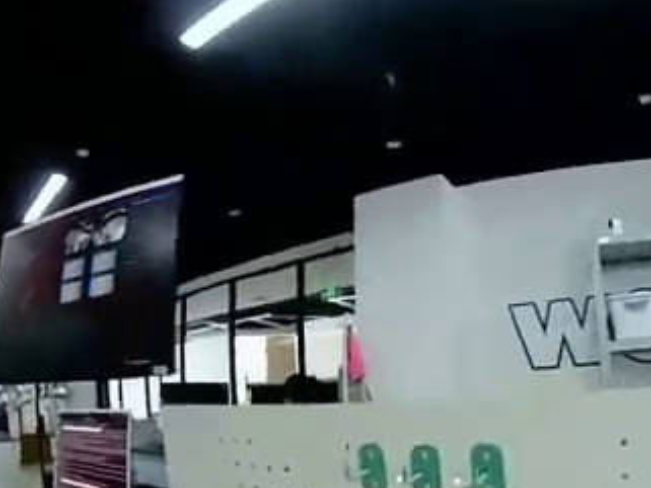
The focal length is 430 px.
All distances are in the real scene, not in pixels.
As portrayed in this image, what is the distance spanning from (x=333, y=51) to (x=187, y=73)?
0.851 m

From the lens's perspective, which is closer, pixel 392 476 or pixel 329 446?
pixel 392 476

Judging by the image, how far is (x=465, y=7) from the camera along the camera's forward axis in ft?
5.930

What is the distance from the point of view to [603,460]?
219 millimetres

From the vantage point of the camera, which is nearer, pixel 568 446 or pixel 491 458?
pixel 568 446

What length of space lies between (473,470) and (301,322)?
4142 millimetres

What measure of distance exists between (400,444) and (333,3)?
207.0 cm

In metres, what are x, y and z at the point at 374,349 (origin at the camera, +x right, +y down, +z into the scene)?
(0.336, 0.739, 2.944)

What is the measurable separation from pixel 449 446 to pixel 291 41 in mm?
2255

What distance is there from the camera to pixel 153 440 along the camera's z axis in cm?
317.6

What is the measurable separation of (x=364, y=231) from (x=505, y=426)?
3.030 meters

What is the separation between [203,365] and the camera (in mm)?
5104

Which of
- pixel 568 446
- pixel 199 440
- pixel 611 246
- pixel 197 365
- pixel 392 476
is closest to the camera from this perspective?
pixel 568 446

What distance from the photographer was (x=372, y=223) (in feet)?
10.711

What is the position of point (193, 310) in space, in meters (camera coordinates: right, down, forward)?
(-1.770, 0.769, 5.469)

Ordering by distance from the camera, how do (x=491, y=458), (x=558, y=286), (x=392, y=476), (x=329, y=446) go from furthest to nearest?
(x=558, y=286) > (x=329, y=446) > (x=392, y=476) > (x=491, y=458)

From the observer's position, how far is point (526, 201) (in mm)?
2781

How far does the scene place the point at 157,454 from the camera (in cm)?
268.3

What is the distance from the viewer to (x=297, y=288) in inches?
178.09

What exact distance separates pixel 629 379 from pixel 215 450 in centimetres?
249.0

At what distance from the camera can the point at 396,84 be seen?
2.406m

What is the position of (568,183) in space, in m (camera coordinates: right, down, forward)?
(1.628, -0.494, 2.630)
